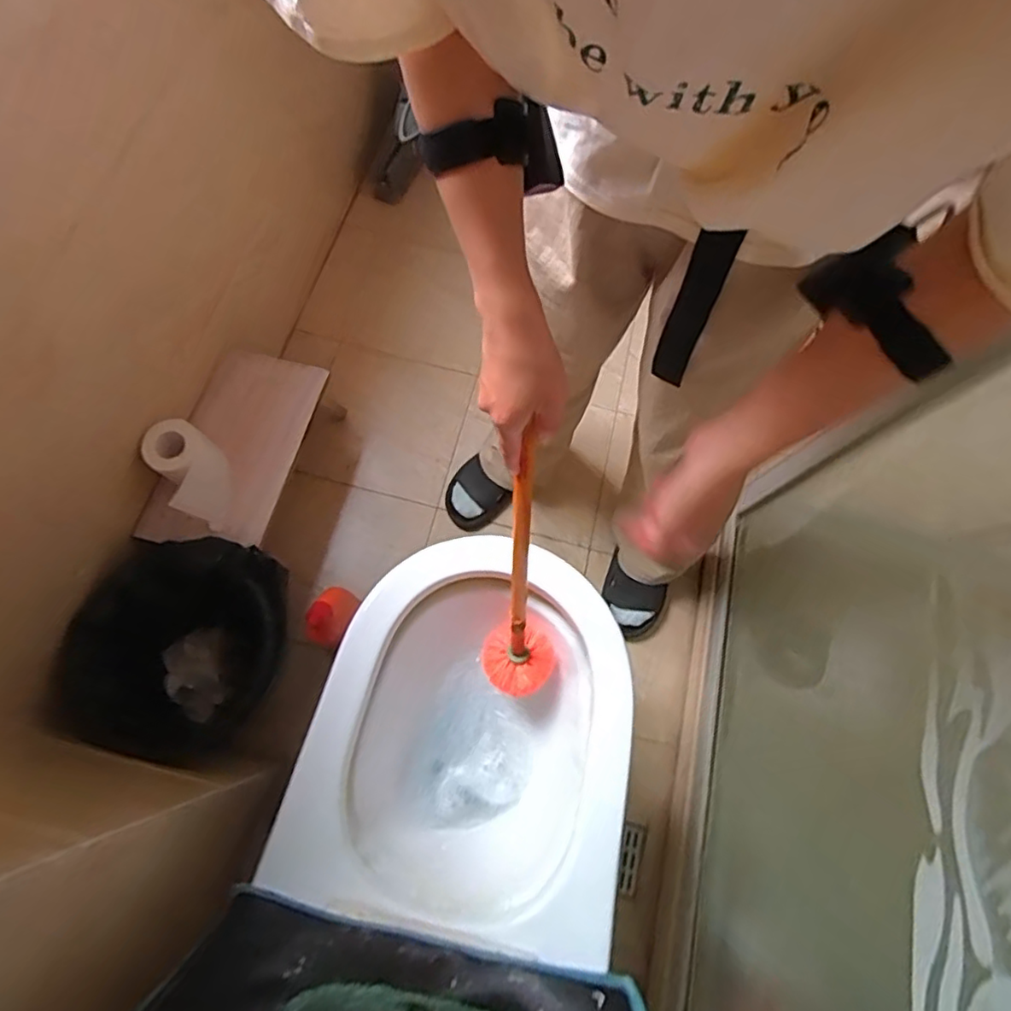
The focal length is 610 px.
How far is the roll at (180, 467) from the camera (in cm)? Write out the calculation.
Edges: (144, 433), (228, 517)
Physical span: about 17.6 cm
Span in the image = sqrt((228 - 144)^2 + (517 - 433)^2) = 119 px
Distance from the camera = focal length * physical span / span in the image = 610 * 17.6 / 119 = 90.2 cm
